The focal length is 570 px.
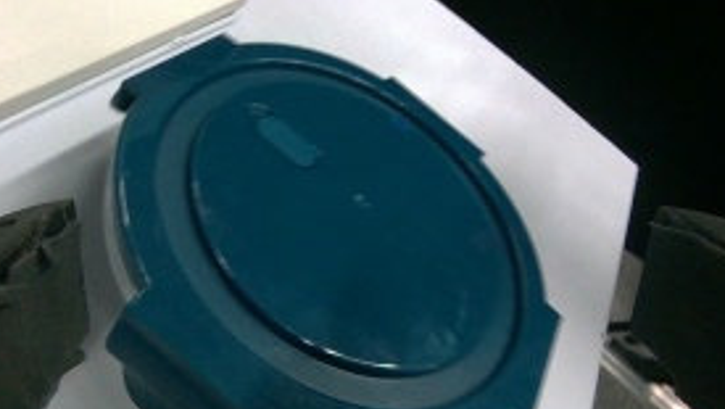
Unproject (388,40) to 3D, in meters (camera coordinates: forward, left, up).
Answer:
(0.400, -0.017, 0.113)

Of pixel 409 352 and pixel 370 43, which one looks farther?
pixel 370 43

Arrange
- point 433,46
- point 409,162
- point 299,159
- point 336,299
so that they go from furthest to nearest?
1. point 433,46
2. point 409,162
3. point 299,159
4. point 336,299

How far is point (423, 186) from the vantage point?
7.95 inches

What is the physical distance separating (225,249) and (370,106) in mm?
91

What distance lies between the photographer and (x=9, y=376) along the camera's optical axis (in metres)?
0.066

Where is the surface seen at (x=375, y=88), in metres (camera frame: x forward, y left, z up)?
(0.221, -0.004, 0.044)

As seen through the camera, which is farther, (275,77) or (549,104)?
(549,104)

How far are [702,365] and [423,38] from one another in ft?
1.225

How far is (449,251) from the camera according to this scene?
0.189 metres

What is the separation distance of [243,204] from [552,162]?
0.993 feet

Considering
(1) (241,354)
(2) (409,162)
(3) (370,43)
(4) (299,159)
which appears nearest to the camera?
(1) (241,354)

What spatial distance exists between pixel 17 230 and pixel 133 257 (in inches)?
2.58

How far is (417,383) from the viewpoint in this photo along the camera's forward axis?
153 mm

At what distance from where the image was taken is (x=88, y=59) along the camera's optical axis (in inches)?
9.16

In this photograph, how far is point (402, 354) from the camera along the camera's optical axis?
154 mm

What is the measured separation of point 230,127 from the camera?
0.172m

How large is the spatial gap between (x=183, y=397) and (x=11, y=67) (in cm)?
15.8

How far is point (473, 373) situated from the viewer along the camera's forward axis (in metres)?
0.165

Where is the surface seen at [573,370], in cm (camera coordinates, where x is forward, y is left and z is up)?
(29.2, -10.3, -8.2)

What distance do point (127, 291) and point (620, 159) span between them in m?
0.426

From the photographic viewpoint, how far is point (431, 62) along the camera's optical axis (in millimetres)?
413

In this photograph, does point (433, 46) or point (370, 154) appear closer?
point (370, 154)
